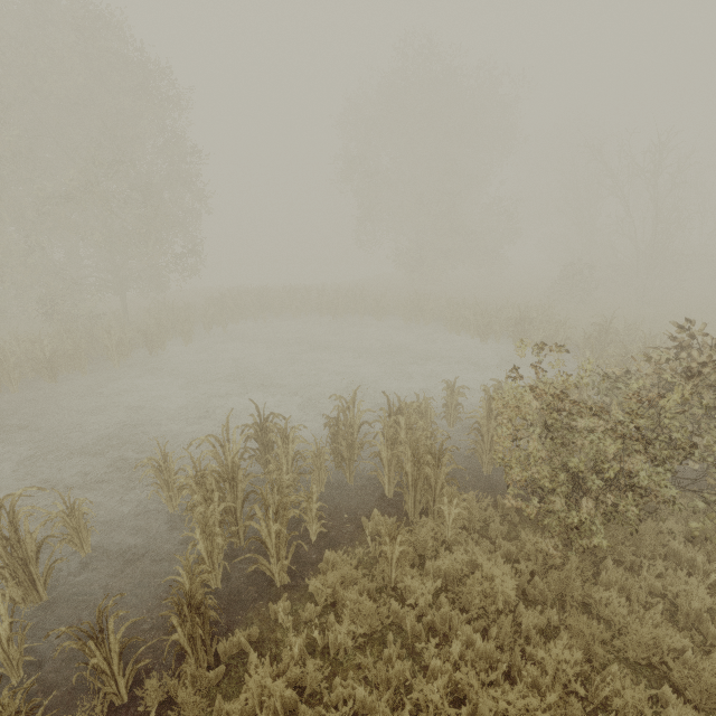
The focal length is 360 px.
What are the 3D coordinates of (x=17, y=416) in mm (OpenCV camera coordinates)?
(-10623, 1832, 11164)

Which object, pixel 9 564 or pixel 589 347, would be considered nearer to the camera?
pixel 9 564

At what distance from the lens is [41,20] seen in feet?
53.3

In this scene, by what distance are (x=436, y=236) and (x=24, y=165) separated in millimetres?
25407

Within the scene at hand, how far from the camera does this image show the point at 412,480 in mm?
6469

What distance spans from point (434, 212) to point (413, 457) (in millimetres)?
26542

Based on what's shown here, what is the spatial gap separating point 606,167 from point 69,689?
113 ft

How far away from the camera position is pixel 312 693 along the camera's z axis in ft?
13.8

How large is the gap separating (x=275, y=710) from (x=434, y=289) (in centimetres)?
3094

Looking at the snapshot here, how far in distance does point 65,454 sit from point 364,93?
34.1m

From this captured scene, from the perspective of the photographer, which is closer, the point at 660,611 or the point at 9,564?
the point at 660,611

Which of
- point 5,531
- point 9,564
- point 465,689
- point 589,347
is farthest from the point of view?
point 589,347

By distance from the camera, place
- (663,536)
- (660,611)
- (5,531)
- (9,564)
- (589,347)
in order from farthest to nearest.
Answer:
(589,347) > (5,531) > (663,536) > (9,564) > (660,611)

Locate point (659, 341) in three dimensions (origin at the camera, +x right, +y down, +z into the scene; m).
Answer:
(11.03, -0.59, 13.10)

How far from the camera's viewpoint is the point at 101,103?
16.9 metres

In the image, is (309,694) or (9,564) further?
(9,564)

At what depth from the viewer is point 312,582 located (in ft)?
16.7

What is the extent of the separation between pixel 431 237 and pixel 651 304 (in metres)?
16.0

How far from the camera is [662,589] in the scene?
5348 millimetres

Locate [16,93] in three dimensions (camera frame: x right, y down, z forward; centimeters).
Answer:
(-1339, -1036, 1402)

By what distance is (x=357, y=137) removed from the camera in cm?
3050

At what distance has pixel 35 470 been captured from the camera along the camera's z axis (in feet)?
28.1
